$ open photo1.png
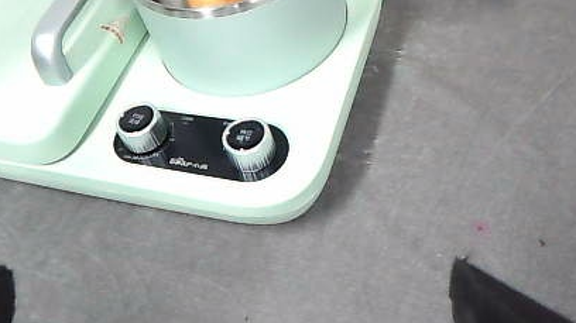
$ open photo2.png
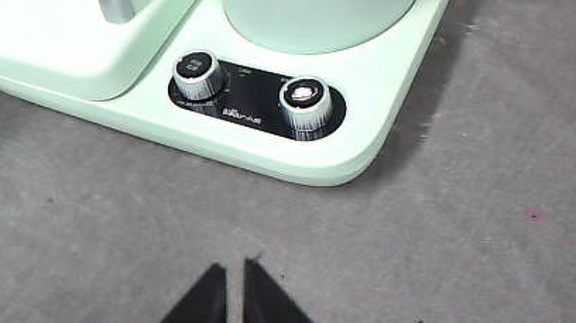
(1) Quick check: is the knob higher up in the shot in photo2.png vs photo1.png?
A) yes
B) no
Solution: A)
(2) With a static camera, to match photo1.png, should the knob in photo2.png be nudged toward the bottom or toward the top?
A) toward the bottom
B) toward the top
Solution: A)
